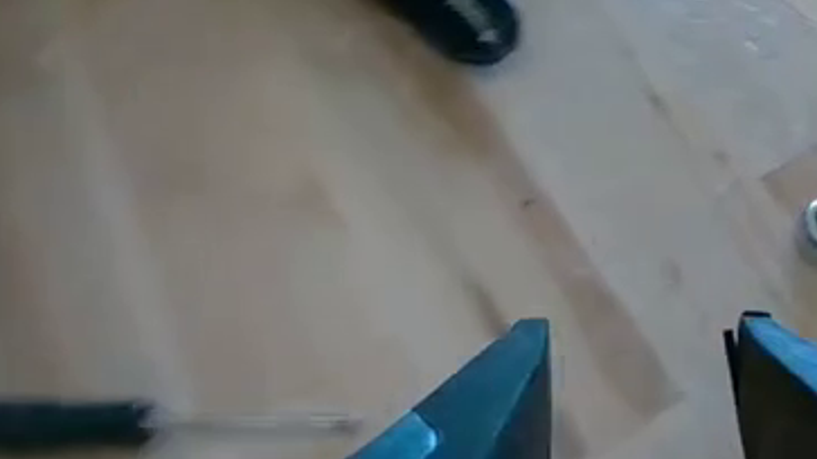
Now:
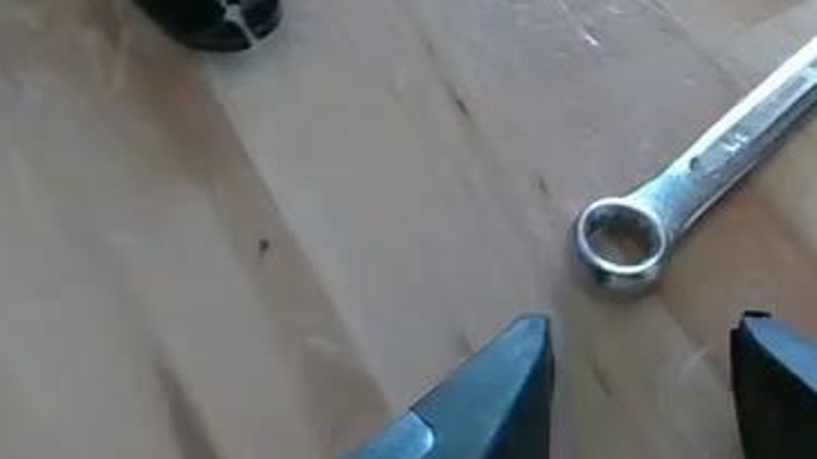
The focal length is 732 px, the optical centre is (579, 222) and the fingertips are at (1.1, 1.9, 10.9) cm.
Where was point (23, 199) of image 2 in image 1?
[359, 168]
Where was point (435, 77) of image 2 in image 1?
[637, 80]
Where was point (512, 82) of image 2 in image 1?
[695, 82]
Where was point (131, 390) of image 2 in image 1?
[451, 298]
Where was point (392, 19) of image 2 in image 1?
[600, 34]
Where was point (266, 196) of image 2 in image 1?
[523, 169]
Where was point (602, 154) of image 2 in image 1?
[768, 136]
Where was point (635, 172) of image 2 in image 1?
[792, 149]
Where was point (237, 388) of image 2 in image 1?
[523, 299]
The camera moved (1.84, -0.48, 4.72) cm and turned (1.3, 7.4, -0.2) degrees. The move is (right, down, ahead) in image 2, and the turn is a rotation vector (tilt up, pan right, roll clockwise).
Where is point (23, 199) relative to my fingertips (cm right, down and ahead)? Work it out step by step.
Same point in image 1: (359, 168)
Lens distortion: small
Corrected for the turn = (359, 168) rotated by (-1.3, -7.4, 0.2) degrees = (252, 181)
Disparity in x = 252 - 23 = 229 px
Pixels from centre = 252 - 579 = -327 px
Depth = (focal length · move right - pixels from centre · move ahead) / disparity = (732 · 1.84 - (-327) · 4.72) / 229 = (1346.88 - (-1543.44)) / 229 = 2890.32 / 229 = 12.6 cm
Right of the camera = (x - centre x) · depth / focal length = (23 - 579) · 12.6 / 732 = -9.6 cm
Down from the camera = (y - centre y) · depth / focal length = (199 - 222) · 12.6 / 732 = -0.4 cm
From the fingertips = (right, down, depth) - fingertips = (-9.6, -0.4, 12.6) - (1.1, 1.9, 10.9) = (-10.7, -2.3, 1.7) cm
Is that point where the fingertips would close? no
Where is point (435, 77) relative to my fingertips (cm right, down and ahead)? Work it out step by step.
Same point in image 1: (637, 80)
Lens distortion: small
Corrected for the turn = (637, 80) rotated by (-1.3, -7.4, 0.2) degrees = (543, 97)
Disparity in x = 543 - 435 = 108 px
Pixels from centre = 543 - 579 = -36 px
Depth = (focal length · move right - pixels from centre · move ahead) / disparity = (732 · 1.84 - (-36) · 4.72) / 108 = (1346.88 - (-169.92)) / 108 = 1516.8 / 108 = 14.0 cm
Right of the camera = (x - centre x) · depth / focal length = (435 - 579) · 14.0 / 732 = -2.8 cm
Down from the camera = (y - centre y) · depth / focal length = (77 - 222) · 14.0 / 732 = -2.8 cm
From the fingertips = (right, down, depth) - fingertips = (-2.8, -2.8, 14.0) - (1.1, 1.9, 10.9) = (-3.9, -4.7, 3.1) cm
Is that point where the fingertips would close? no
